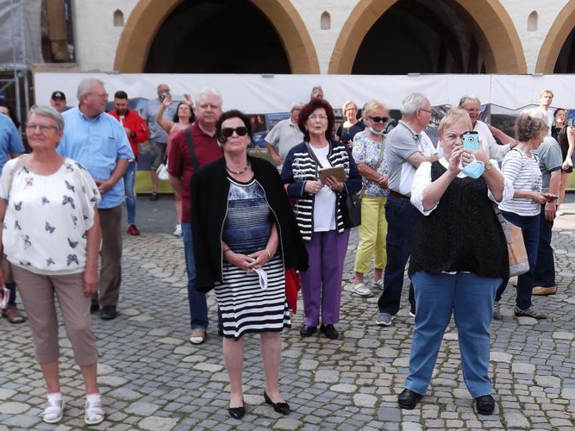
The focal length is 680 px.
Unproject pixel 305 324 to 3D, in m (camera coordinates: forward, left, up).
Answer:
(5.15, -0.14, -0.83)

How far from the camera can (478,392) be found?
3864 millimetres

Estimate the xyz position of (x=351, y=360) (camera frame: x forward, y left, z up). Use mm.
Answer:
(4670, -441, -1004)

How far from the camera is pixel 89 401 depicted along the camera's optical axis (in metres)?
3.78

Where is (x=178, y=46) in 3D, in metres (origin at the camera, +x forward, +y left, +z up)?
(22.49, 3.64, 5.63)

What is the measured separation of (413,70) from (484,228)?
2105 cm

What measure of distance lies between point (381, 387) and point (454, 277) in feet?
3.00

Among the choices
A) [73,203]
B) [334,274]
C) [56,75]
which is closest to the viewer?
[73,203]

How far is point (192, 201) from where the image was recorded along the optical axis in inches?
148

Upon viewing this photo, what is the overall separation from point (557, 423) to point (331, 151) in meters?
2.33

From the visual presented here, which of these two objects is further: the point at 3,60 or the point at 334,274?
the point at 3,60

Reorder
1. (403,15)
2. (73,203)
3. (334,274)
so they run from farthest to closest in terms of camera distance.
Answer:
(403,15) → (334,274) → (73,203)

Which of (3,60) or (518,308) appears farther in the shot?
(3,60)

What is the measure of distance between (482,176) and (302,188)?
1525 millimetres

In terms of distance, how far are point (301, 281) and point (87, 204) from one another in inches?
73.5

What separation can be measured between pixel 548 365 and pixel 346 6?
1092cm

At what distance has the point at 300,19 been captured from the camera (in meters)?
13.9

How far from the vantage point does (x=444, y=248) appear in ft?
12.1

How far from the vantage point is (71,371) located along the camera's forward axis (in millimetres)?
4495

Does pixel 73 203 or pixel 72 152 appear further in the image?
pixel 72 152

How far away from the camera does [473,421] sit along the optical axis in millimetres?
3755

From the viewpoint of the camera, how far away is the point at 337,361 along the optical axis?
4663mm

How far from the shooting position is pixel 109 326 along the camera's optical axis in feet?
17.8
